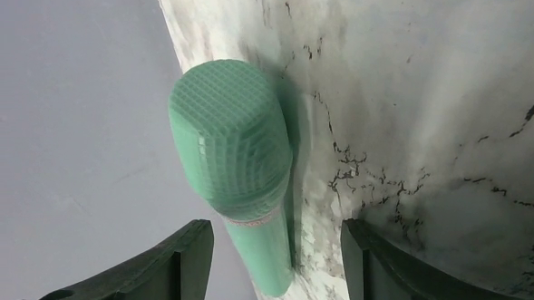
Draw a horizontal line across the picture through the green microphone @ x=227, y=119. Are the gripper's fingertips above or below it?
Below.
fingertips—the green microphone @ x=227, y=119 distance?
~5.7 centimeters.
